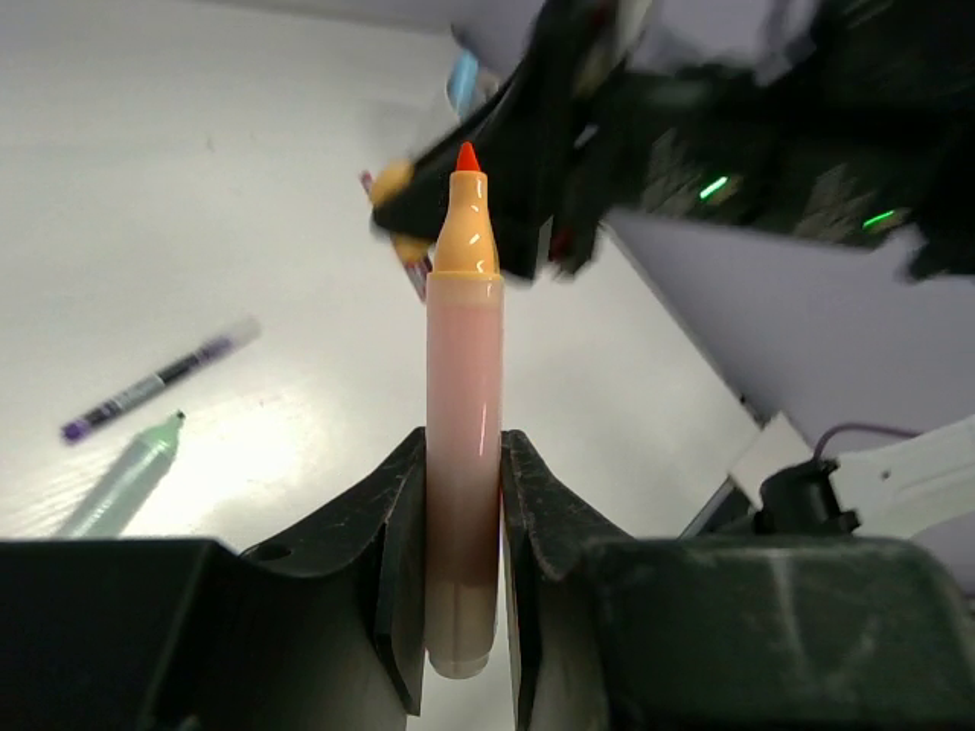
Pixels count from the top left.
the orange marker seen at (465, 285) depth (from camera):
11.1 cm
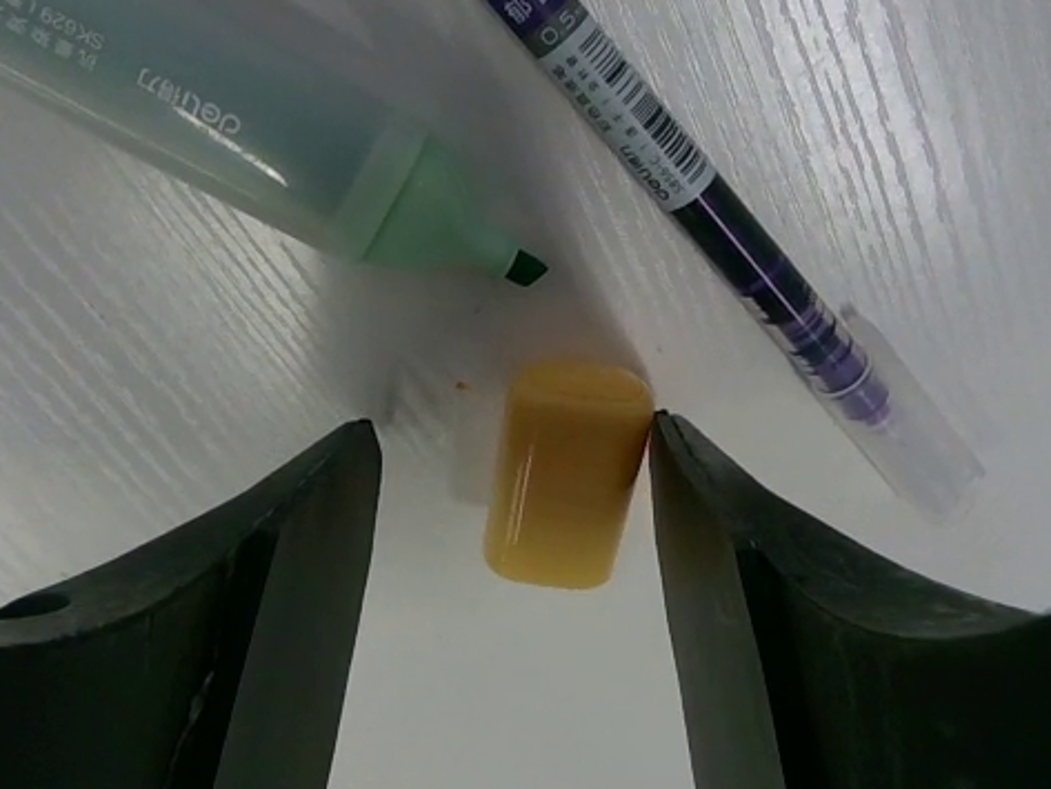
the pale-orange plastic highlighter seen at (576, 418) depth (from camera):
13.8 cm
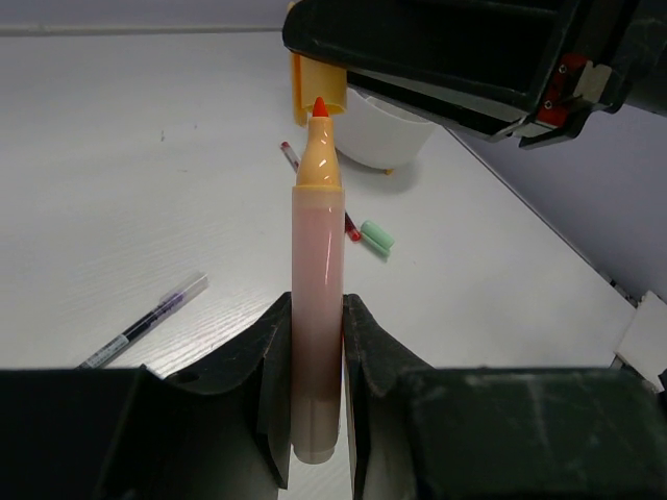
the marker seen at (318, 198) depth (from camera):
11.2 cm
